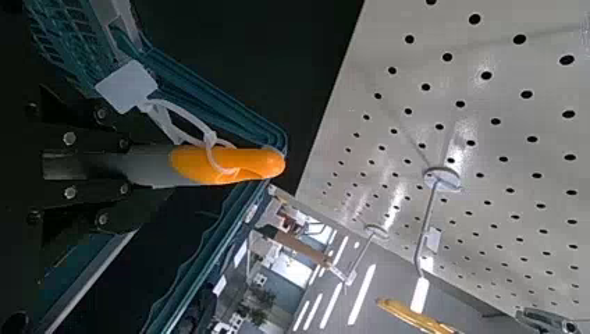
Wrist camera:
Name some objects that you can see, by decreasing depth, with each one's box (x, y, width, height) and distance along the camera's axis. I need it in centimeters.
metal pegboard hook: [413, 167, 49, 110]; 29.7 cm
white perforated pegboard: [298, 0, 292, 319]; 21.1 cm

